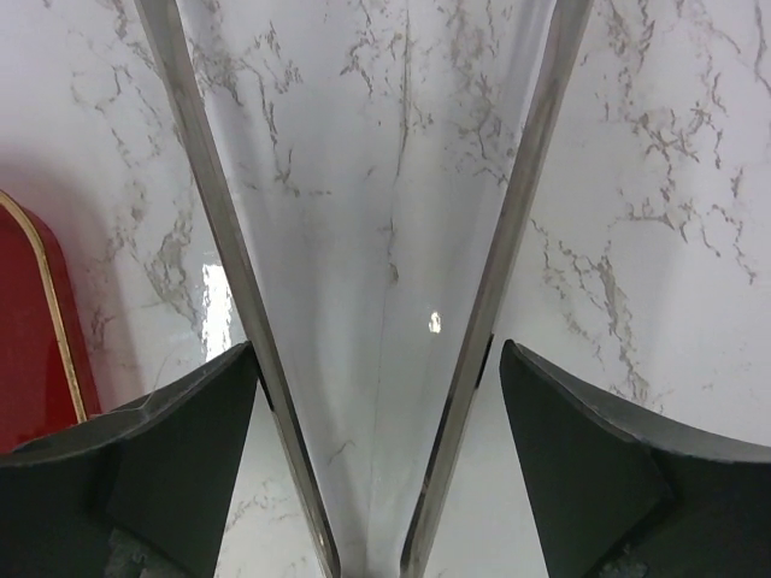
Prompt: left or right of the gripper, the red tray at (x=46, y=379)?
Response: left

